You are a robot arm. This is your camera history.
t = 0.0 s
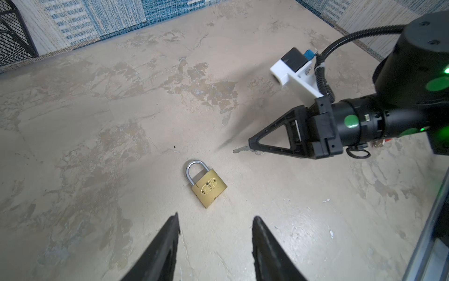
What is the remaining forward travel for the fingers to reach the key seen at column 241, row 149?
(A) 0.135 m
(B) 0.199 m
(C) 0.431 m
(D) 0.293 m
B
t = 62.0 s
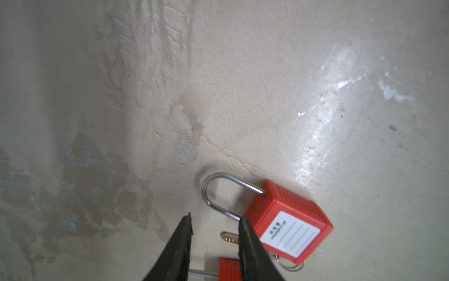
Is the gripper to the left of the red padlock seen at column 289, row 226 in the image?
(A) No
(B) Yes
B
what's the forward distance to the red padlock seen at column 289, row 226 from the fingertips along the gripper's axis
0.007 m.
